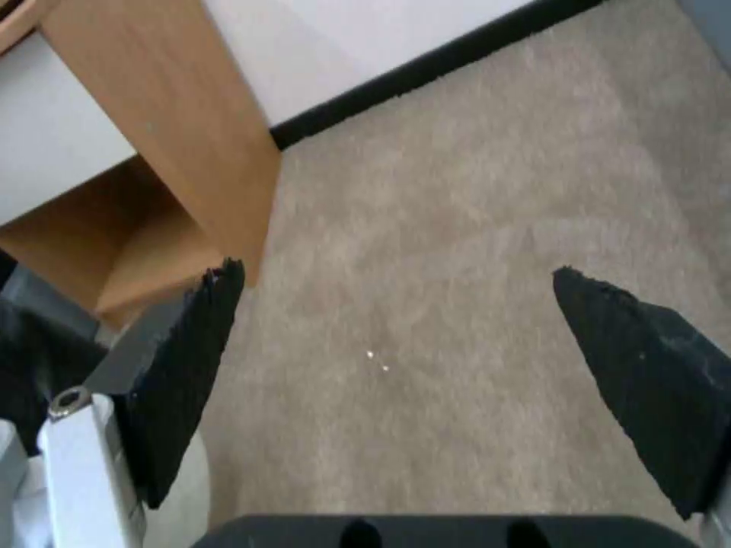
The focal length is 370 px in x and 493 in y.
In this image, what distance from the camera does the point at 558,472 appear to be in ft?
1.308

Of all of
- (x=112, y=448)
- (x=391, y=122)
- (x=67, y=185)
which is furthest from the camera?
(x=391, y=122)

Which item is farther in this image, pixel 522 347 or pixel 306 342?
pixel 306 342

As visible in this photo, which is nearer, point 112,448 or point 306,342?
point 112,448

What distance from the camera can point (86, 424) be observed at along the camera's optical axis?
0.213 ft

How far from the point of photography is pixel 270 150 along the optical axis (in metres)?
0.884

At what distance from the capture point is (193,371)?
3.55 inches

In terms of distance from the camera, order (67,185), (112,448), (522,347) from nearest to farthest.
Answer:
1. (112,448)
2. (522,347)
3. (67,185)

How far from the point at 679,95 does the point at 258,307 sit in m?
0.740

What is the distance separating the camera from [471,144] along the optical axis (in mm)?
683

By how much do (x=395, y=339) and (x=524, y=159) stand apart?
31.5 centimetres

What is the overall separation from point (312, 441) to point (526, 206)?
1.375ft

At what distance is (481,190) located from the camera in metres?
0.623

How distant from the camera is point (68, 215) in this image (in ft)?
2.596

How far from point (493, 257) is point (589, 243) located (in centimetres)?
12.6

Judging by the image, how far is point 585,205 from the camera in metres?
0.532

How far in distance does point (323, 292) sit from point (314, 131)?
1.264 ft

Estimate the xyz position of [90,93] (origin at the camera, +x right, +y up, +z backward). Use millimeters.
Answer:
(-364, 181, -485)

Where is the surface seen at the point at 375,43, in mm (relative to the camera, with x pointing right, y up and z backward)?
(21, 368, -779)

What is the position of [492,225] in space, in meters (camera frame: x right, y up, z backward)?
(0.199, 0.059, -0.581)

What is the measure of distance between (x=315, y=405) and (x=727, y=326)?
1.662ft

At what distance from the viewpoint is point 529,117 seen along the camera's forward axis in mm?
656

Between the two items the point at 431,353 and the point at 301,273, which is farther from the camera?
the point at 301,273
